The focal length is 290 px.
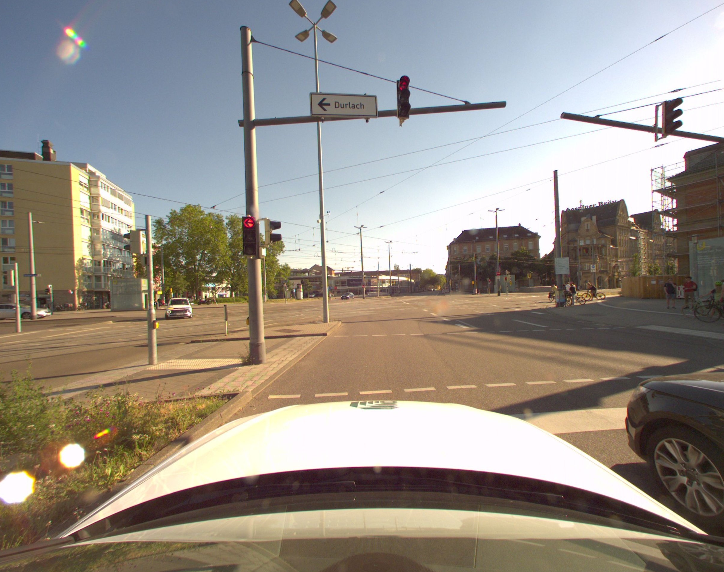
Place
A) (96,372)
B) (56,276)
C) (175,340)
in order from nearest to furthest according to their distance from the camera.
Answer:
(96,372) < (175,340) < (56,276)

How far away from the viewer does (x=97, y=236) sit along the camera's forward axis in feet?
169

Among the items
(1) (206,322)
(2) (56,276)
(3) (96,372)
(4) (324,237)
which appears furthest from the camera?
(2) (56,276)

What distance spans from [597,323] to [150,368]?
655 inches

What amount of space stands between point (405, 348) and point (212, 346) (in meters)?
5.93

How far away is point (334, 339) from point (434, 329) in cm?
438

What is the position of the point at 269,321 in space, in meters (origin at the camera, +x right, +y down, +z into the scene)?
(-5.23, 2.00, 16.60)

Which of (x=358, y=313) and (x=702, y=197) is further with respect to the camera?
(x=702, y=197)

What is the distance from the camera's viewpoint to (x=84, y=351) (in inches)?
357

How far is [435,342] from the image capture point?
28.2 ft

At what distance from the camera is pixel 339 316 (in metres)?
18.1

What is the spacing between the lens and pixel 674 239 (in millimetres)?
26824

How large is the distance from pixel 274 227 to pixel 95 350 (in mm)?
7789

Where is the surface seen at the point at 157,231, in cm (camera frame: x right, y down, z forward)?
(-3956, -1038, 5758)

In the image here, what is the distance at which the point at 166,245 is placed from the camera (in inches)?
2459

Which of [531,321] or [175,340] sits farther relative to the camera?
[531,321]

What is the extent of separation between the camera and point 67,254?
152 feet

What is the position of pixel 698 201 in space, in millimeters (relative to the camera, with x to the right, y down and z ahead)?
(29716, -7338, 24806)

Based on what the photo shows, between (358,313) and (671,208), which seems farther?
(671,208)

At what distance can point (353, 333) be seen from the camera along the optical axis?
1085 centimetres

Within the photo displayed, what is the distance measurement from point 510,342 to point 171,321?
2022 cm

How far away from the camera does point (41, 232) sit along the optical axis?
45.6 metres

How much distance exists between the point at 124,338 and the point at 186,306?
35.5 ft
